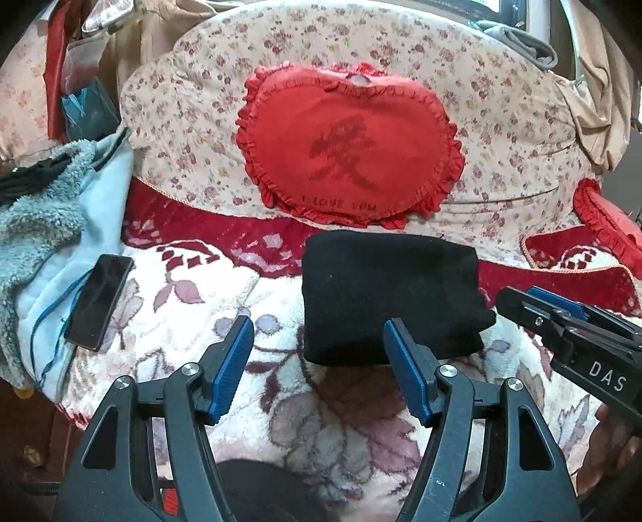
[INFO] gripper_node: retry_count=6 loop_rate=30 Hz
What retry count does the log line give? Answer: 6
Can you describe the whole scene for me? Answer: A bed is covered with a patterned blanket in white and deep red, with a red frilled pillow resting against a flowery padded surface at the back. A folded black cloth lies in the middle, with a dark phone and some light blue clothing to the left. Black gripper jaws with blue pads reach in from the bottom, and another gripper is visible at the right.
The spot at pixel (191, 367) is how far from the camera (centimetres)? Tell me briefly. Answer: Estimated at 7.4cm.
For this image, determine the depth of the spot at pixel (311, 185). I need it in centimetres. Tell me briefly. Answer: Roughly 41.8cm from the viewpoint.
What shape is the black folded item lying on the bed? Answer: Roughly rectangular
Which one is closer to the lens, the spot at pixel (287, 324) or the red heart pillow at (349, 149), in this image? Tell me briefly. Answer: The nearer one is the spot at pixel (287, 324).
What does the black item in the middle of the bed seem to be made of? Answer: It seems to be made of soft fabric.
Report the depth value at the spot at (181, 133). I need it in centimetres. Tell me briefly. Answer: The depth is 49.6cm.
